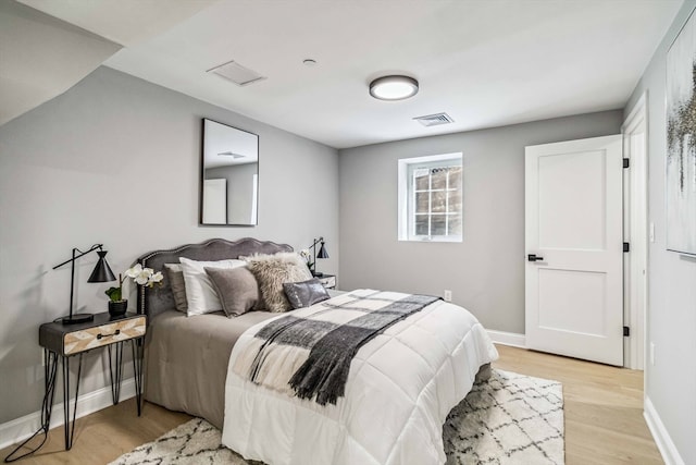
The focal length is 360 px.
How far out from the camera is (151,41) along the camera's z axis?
2238mm

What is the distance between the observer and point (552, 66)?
2557mm

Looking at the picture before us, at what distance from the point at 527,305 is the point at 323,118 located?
292cm

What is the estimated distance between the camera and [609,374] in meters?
3.20

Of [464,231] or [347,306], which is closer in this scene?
[347,306]

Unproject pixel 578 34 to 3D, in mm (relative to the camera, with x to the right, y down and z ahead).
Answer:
(1376, -1184, 2137)

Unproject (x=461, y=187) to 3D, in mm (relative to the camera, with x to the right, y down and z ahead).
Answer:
(1387, -544, 4359)

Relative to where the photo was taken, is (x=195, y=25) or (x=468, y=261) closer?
(x=195, y=25)

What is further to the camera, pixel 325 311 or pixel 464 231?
pixel 464 231

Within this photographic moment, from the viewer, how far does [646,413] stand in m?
2.43

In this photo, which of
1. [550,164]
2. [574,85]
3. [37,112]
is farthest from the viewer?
[550,164]

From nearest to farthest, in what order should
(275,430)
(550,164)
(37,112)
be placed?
(275,430) < (37,112) < (550,164)

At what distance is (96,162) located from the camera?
8.33ft

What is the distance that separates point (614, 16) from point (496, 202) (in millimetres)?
2246

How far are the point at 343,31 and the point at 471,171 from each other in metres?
2.60

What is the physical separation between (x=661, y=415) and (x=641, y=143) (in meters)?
2.29

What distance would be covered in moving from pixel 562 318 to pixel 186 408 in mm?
3484

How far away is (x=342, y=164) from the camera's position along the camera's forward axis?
514 centimetres

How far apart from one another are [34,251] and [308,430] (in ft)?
6.68

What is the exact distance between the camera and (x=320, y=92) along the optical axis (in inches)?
119

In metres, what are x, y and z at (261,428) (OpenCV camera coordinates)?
(-0.45, 1.03, 1.87)

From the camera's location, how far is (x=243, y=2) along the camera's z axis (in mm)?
1832

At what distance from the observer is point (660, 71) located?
219 cm
